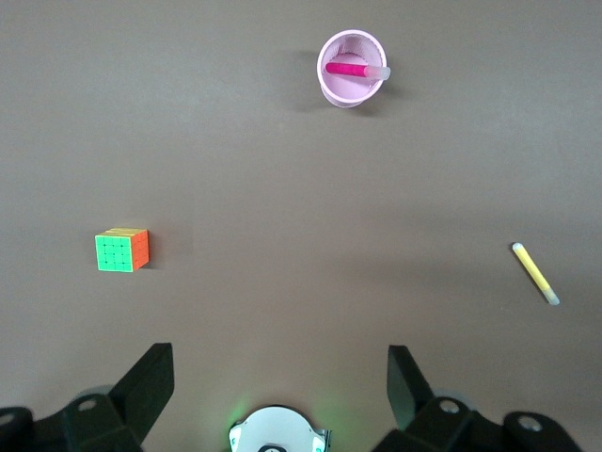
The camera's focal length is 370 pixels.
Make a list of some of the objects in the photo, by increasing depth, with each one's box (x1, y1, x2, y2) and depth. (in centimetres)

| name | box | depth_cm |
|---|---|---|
| pink marker | [325, 62, 390, 80] | 47.0 |
| pink cup | [317, 29, 387, 107] | 51.9 |
| rubik's cube | [95, 228, 149, 272] | 59.4 |
| yellow marker | [512, 243, 560, 305] | 60.4 |

